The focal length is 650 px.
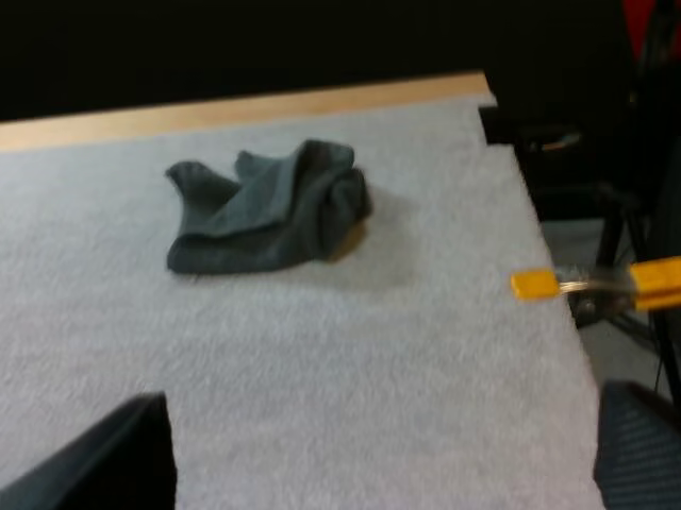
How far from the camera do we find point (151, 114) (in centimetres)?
69.4

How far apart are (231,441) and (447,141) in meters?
0.340

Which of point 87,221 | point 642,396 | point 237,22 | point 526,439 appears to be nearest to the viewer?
point 642,396

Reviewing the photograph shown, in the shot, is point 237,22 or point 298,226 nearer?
point 298,226

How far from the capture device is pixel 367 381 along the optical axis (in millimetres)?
454

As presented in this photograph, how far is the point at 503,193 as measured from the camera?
56.1 centimetres

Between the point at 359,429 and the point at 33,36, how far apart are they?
35.45 inches

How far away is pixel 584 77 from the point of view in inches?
38.45

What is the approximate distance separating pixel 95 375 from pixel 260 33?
2.180ft

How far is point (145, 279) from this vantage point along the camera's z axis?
54.2 centimetres

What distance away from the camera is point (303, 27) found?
3.221 ft

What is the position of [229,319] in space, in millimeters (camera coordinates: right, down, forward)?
(-92, 42, 504)

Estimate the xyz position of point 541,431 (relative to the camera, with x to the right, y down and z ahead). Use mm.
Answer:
(124, 107, 419)

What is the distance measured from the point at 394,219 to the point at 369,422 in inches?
7.44

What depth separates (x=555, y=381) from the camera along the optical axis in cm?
44.1

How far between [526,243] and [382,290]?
123 mm

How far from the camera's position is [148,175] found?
2.033 feet

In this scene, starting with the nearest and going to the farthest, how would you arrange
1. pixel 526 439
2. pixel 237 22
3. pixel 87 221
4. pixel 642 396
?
pixel 642 396, pixel 526 439, pixel 87 221, pixel 237 22

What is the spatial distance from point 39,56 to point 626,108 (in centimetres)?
91.0

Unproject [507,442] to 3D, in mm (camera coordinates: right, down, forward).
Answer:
(101, 113, 416)

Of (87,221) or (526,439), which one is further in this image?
(87,221)

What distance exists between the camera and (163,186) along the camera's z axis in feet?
1.998
